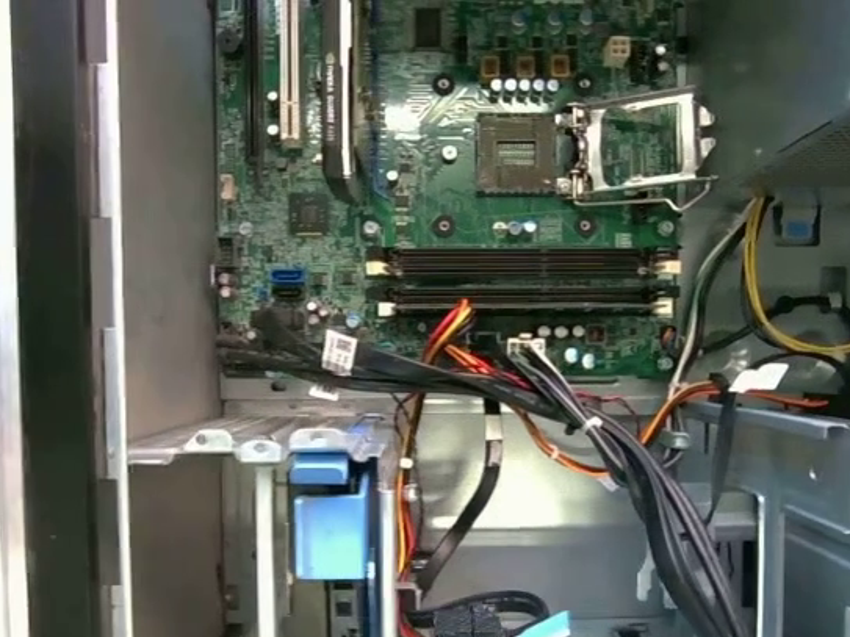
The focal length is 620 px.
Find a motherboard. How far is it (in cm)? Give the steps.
Pixel: (429, 152)
Opposite edges: (219, 183), (673, 189)
Span in pixels = √((673 - 219)² + (189 - 183)²) = 454 px
Actual span ≈ 23.4 cm
Depth = focal length · actual span / span in pixels = 620 · 23.4 / 454 = 32.0 cm
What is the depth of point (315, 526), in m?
0.193
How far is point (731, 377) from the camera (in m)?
0.334
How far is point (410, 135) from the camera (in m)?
0.327
